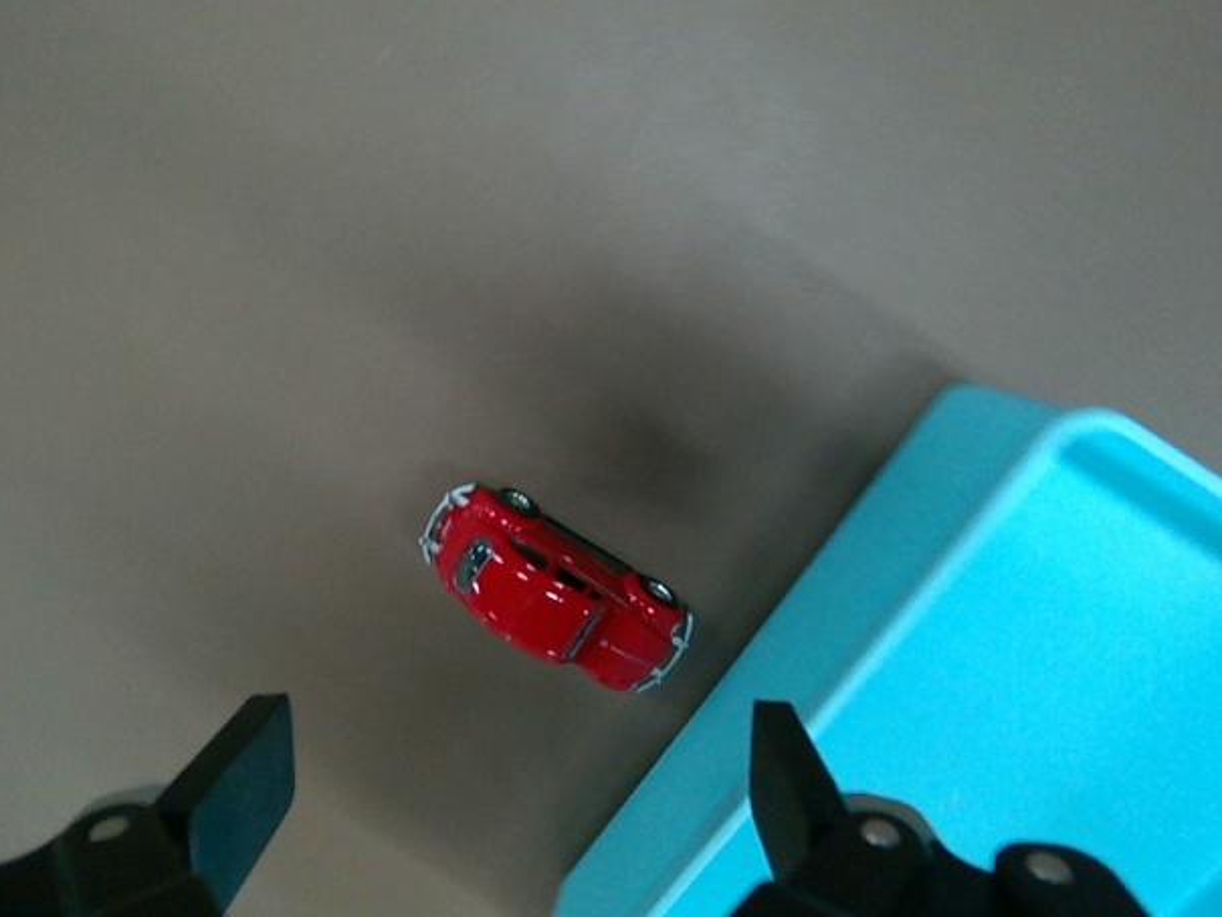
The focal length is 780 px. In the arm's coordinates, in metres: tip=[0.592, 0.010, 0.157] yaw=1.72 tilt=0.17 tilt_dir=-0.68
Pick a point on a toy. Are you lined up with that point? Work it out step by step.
Toy: at (550, 592)
Going straight down, the gripper lands at: (600, 491)
Gap right in the image ≈ -0.015 m
Gap up in the image ≈ -0.029 m
Image right, in the arm's axes = (cos(yaw), sin(yaw)) = (cos(1.72), sin(1.72)) = (-0.149, 0.989)
Image up, in the arm's axes = (-sin(yaw), cos(yaw)) = (-0.989, -0.149)
Move = gap right * image right + gap up * image up = -0.015 * (-0.149, 0.989) + (-0.029) * (-0.989, -0.149) = (0.031, -0.011) m
Goal = tip + move = (0.592, 0.010) + (0.031, -0.011) = (0.623, -0.001) m
Distance to move = sqrt(0.031^2 + (-0.011)^2) = 0.033 m
Lined up (within 0.02 m)? 0.033 >= 0.02, so no
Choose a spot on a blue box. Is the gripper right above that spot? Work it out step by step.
Blue box: at (994, 649)
Going straight down, the gripper lands at: (600, 491)
Gap right in the image ≈ 0.160 m
Gap up in the image ≈ -0.064 m
Image right, in the arm's axes = (cos(yaw), sin(yaw)) = (cos(1.72), sin(1.72)) = (-0.149, 0.989)
Image up, in the arm's axes = (-sin(yaw), cos(yaw)) = (-0.989, -0.149)
Move = gap right * image right + gap up * image up = 0.160 * (-0.149, 0.989) + (-0.064) * (-0.989, -0.149) = (0.039, 0.168) m
Goal = tip + move = (0.592, 0.010) + (0.039, 0.168) = (0.631, 0.178) m
Distance to move = sqrt(0.039^2 + 0.168^2) = 0.172 m
Lined up (within 0.02 m)? 0.172 >= 0.02, so no
